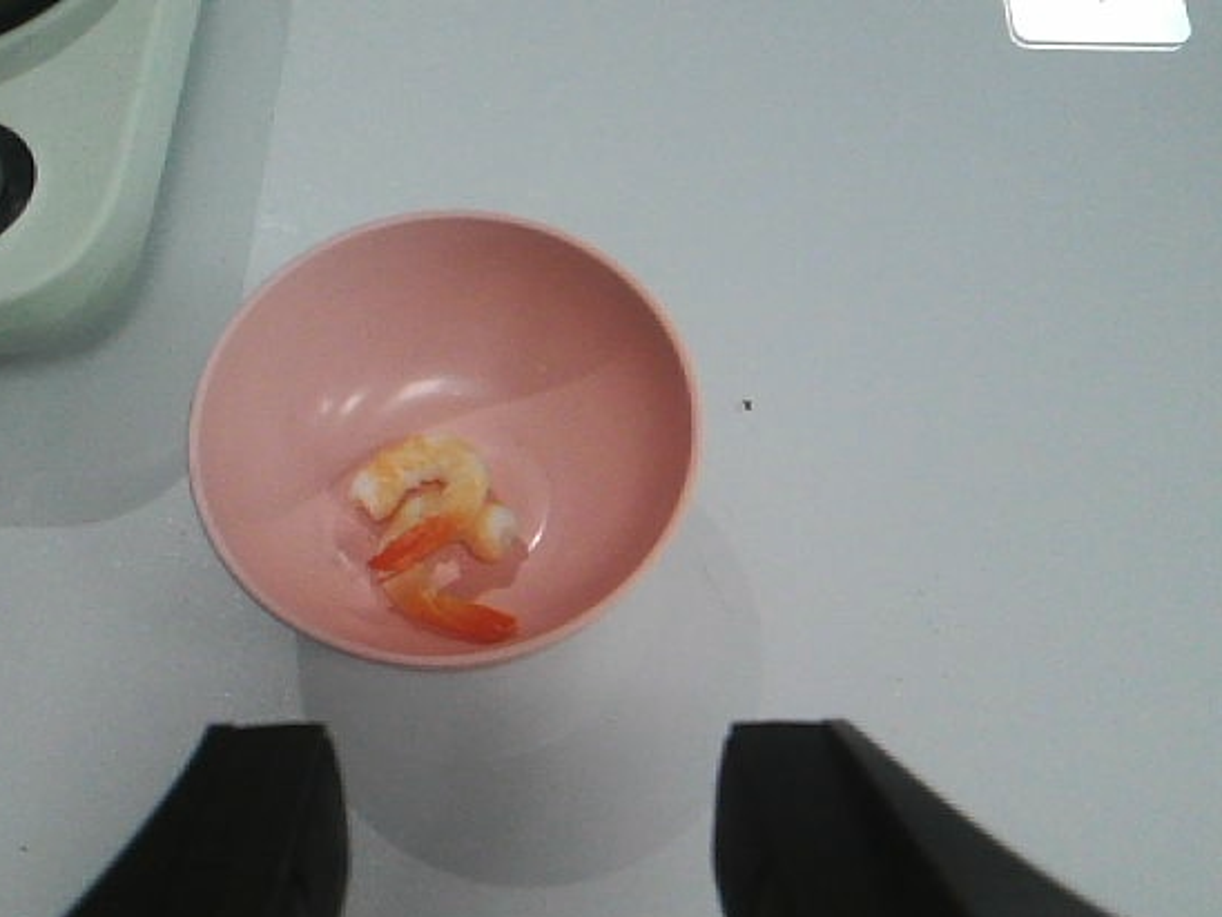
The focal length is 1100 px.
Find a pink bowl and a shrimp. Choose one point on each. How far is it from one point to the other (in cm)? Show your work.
Pink bowl: at (473, 324), depth ≈ 33.5 cm
Shrimp: at (424, 458), depth ≈ 33.0 cm
Difference in the image plane ≈ 4.4 cm
Depth difference = 33.5 − 33.0 = 0.5 cm
Total distance = √(difference in the image plane² + depth difference²) = √(4.4² + 0.5²) = 4.4 cm
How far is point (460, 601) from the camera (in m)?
0.313
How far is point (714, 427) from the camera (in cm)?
35.1
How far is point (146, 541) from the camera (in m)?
0.342
